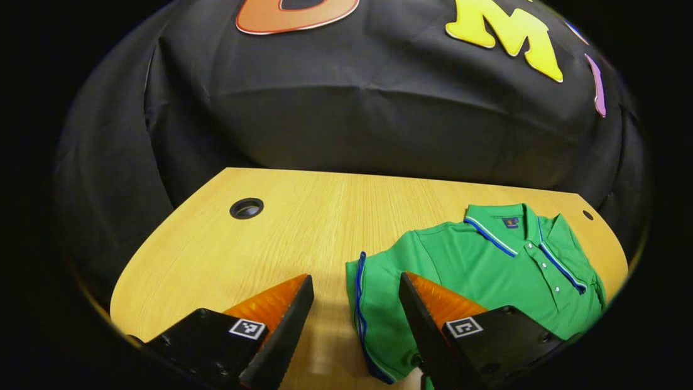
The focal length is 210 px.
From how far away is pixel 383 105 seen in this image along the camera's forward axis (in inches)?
12.47

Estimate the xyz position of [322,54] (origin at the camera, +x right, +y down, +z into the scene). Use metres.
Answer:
(-0.048, -0.283, 0.272)

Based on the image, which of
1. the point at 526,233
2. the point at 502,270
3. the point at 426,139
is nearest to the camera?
the point at 502,270

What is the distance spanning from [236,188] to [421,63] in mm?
417

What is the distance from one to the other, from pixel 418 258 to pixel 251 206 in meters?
0.245

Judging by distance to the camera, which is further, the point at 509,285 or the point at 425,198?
the point at 425,198

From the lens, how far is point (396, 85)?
295 mm

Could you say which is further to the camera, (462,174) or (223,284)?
(462,174)

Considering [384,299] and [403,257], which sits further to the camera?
[403,257]

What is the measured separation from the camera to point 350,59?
10.87 inches

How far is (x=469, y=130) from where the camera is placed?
31.9 centimetres

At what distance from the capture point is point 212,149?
38.6 centimetres

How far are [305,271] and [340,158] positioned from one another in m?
0.260

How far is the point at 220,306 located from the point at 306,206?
19.6 cm

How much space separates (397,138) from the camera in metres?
0.350

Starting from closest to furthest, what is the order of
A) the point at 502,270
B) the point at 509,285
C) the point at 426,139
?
the point at 509,285 < the point at 502,270 < the point at 426,139

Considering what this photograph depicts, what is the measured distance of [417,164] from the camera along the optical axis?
14.86 inches

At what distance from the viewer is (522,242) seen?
7.83 inches

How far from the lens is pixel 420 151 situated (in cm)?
35.9

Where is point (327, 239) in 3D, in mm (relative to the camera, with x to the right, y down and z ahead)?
(-24, 60, 232)

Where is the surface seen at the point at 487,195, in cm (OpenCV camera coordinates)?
(27.9, 0.2, 32.7)

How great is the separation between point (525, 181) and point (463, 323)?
20.23 inches

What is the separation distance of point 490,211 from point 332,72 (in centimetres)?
38.2
